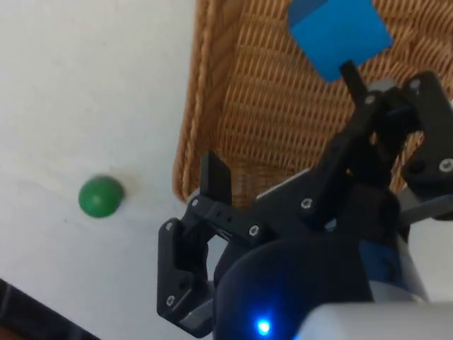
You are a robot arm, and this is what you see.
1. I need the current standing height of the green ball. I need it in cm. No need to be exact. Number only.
4
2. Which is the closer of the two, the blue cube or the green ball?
blue cube
